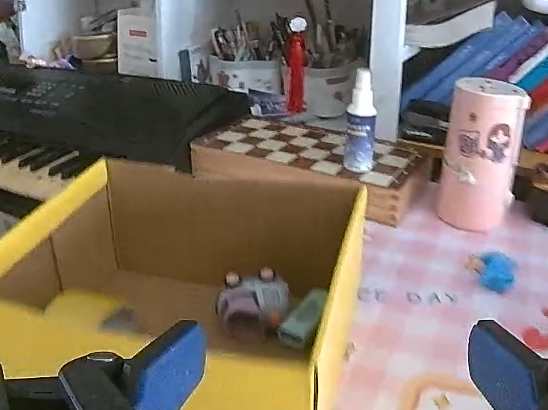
Query: Need to know how long the pink cylindrical tin is before moving on.
Result: Approximately 172 mm.
Query: Is the pink cylindrical tin small enough across to fit a 40 mm opening? Write 1 for yes and 0 for no.
Result: 0
Query: Give me the depth of the small blue toy at [496, 268].
Result: About 523 mm.
